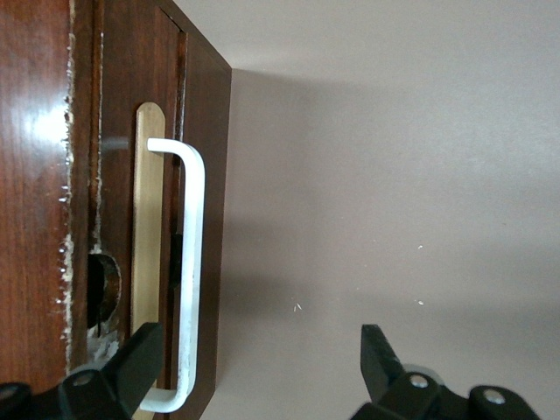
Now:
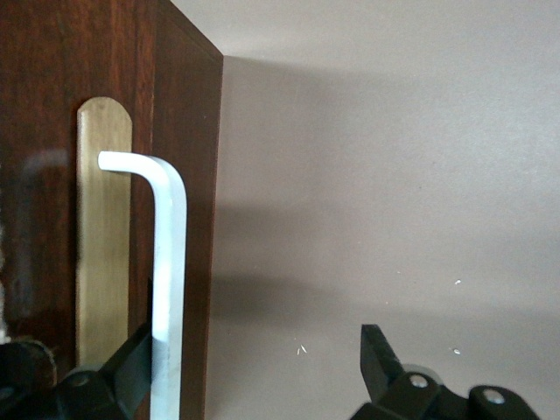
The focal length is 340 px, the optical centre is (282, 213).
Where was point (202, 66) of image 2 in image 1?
[218, 77]
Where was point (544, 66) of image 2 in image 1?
[479, 79]
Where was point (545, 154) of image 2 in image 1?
[482, 145]
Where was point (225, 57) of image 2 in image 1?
[233, 69]
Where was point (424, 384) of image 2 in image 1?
on the gripper
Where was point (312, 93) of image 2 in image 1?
[304, 98]
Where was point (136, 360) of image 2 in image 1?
on the gripper
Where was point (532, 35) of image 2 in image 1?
[469, 56]
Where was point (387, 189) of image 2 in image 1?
[363, 174]
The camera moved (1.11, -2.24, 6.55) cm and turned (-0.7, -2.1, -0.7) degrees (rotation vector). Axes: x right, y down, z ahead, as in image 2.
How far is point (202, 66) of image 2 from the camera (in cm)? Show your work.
In image 1: (218, 77)
Lens distortion: small
Corrected for the turn = (218, 77) rotated by (0.7, 2.1, 0.7) degrees = (232, 72)
Parallax in x = 232 - 202 = 30 px
Pixels from centre = 232 - 282 = -50 px
Depth = (focal length · move right - pixels from centre · move ahead) / parallax = (340 · 1.11 - (-50) · 6.55) / 30 = (377.4 - (-327.5)) / 30 = 704.9 / 30 = 23.5 cm
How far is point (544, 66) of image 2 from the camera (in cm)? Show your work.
In image 1: (479, 79)
Lens distortion: small
Corrected for the turn = (479, 79) rotated by (0.7, 2.1, 0.7) degrees = (499, 74)
Parallax in x = 499 - 544 = -45 px
Pixels from centre = 499 - 282 = 217 px
Depth = (focal length · move right - pixels from centre · move ahead) / parallax = (340 · 1.11 - 217 · 6.55) / (-45) = (377.4 - 1421.35) / (-45) = -1043.95 / (-45) = 23.2 cm
